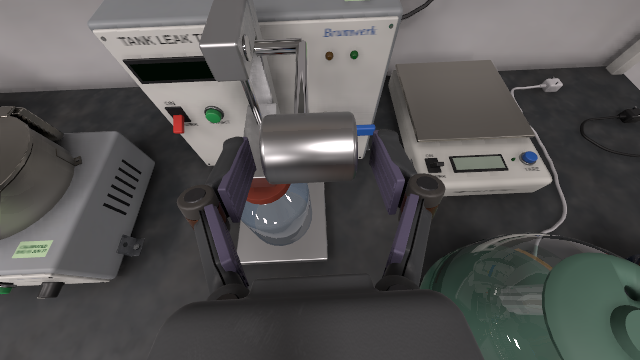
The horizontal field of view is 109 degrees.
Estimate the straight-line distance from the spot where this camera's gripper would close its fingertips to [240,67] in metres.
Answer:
0.113

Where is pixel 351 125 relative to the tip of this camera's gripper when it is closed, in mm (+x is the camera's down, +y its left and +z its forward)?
(-15, -20, -19)

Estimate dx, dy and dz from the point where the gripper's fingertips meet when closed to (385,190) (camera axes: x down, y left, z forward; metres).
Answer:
(0.018, -0.038, -0.018)

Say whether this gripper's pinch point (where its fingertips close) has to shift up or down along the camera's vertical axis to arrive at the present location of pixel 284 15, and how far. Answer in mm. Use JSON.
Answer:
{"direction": "up", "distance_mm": 161}

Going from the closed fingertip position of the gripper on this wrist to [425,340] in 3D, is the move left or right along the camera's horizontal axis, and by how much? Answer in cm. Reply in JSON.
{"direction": "right", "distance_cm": 2.6}

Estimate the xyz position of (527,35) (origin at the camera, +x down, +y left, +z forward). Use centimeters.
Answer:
(-35.2, -50.5, 56.5)

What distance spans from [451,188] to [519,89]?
1.329 feet

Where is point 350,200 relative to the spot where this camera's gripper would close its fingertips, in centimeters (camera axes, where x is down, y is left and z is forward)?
(5.4, -6.6, 33.1)

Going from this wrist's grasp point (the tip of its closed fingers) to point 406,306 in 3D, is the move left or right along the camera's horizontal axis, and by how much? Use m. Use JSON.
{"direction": "right", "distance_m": 0.024}

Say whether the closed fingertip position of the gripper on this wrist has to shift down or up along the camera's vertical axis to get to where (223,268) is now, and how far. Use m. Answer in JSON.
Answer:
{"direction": "down", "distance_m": 0.042}

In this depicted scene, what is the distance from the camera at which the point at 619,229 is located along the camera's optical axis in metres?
0.429

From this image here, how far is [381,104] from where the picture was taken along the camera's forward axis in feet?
1.926

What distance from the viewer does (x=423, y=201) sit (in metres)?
0.093

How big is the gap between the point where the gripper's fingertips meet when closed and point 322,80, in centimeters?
21.5

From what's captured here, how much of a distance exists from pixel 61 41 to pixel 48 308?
22.46 inches

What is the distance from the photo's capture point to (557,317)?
0.576ft

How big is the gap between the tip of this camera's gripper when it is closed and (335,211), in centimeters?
33.1

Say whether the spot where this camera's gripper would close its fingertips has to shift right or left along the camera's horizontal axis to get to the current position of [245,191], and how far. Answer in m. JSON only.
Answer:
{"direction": "left", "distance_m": 0.036}

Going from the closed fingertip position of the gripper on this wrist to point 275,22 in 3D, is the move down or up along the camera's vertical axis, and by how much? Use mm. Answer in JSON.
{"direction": "up", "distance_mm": 155}

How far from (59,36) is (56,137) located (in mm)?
317
